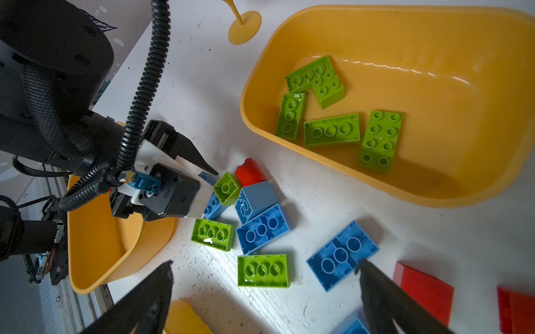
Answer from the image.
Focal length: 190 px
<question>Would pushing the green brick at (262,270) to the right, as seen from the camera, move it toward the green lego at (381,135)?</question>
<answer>Yes.</answer>
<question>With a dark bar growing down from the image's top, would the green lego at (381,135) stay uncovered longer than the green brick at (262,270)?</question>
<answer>No.</answer>
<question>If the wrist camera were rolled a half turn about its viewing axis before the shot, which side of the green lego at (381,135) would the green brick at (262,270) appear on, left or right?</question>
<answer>Right.</answer>
